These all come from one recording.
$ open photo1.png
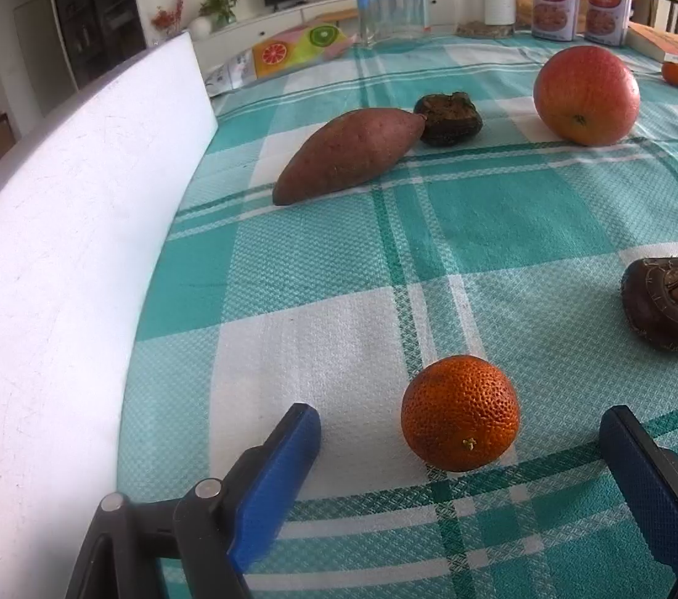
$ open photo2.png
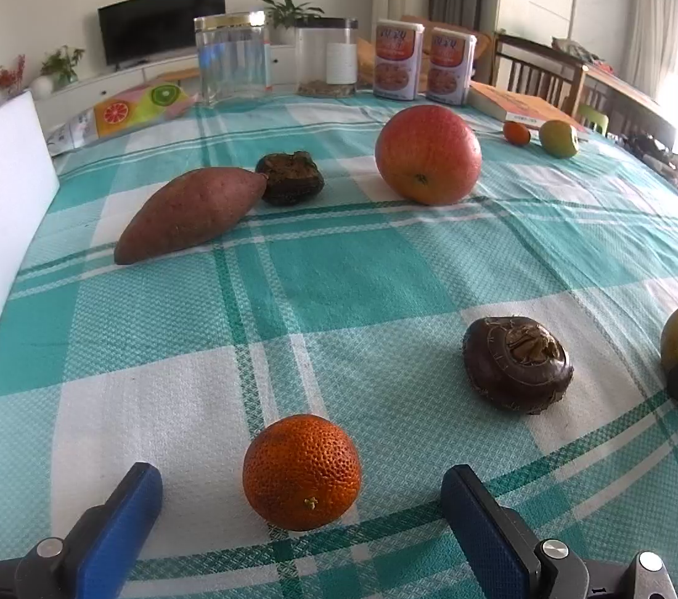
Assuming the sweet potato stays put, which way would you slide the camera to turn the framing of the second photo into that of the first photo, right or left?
Left.

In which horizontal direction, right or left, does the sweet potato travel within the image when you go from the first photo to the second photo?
Left.

